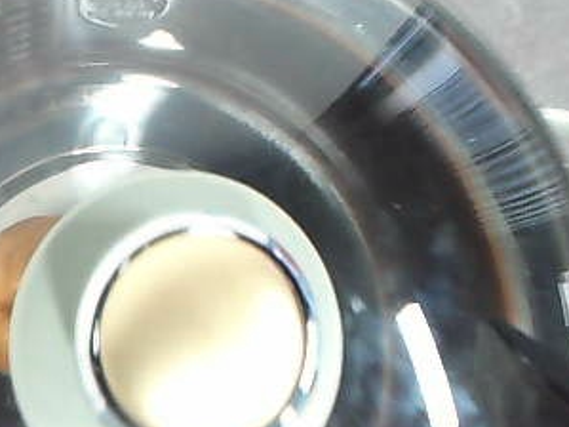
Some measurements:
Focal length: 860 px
camera-to-pixel (126, 244) distance (inches): 6.4
lens-to-pixel (69, 239) distance (inches): 6.9
range pixel (400, 50) to the knob at (177, 344) (inches): 4.9
the knob at (177, 344) depth from viewpoint (inches): 6.3
